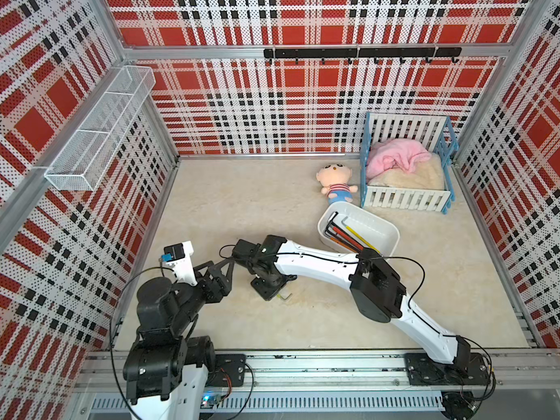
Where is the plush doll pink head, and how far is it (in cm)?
(335, 178), 106.1 cm
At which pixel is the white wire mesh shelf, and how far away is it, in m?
(80, 165), 0.695 m
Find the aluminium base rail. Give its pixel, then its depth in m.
(246, 386), 0.738 m
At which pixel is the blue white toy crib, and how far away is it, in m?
(406, 160), 1.015 m
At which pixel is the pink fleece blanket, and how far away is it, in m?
(385, 153), 1.008 m
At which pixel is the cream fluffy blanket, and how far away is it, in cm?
(429, 175), 105.9 cm
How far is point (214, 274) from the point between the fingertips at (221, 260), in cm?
9.1
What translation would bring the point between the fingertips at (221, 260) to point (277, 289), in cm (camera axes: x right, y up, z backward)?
12.5, -10.0, -8.9
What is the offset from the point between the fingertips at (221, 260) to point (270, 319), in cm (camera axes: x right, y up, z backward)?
10.1, -19.7, -12.8
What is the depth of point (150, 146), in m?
1.121
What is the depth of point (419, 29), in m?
0.888
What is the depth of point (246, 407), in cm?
70.4
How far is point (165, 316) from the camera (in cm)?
50.6
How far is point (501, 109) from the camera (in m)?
1.000
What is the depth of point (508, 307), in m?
0.868
